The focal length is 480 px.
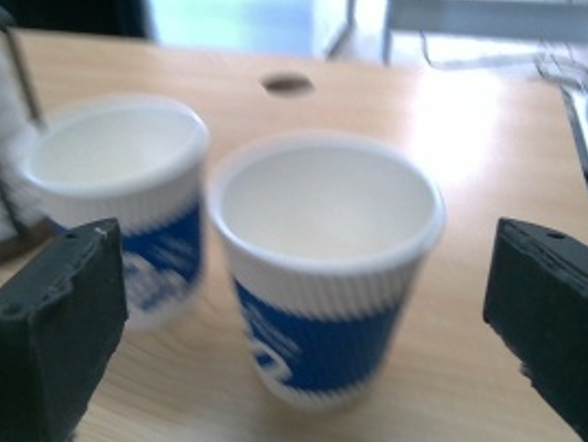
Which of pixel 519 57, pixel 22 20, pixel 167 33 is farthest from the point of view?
pixel 519 57

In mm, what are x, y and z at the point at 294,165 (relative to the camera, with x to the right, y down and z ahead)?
(0, -24, 206)

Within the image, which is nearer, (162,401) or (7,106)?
(162,401)

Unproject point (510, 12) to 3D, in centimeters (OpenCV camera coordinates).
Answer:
(71.4, -69.3, 160.7)

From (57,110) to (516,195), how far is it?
40.0 cm

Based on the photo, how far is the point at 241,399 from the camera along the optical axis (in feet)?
0.68

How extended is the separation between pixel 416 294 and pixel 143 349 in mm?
142

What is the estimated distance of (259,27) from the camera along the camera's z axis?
1.82m

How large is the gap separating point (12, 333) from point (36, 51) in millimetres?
633

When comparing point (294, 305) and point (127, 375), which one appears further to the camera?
point (127, 375)

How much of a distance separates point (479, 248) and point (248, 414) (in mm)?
167

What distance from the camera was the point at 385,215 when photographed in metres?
0.20

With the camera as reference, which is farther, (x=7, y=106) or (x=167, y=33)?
(x=167, y=33)

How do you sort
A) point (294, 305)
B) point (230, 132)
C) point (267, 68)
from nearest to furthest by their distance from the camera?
point (294, 305)
point (230, 132)
point (267, 68)

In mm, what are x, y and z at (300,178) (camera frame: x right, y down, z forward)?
(2, -19, 209)

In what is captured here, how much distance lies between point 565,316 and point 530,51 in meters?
2.50

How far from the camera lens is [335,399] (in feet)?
0.65

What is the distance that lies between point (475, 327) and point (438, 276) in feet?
0.12

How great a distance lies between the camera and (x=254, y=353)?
0.20m

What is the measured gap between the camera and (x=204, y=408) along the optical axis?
0.665 ft

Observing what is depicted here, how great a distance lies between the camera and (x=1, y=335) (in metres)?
0.06

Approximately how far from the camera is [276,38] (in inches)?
72.18

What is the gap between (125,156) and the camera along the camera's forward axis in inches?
8.91
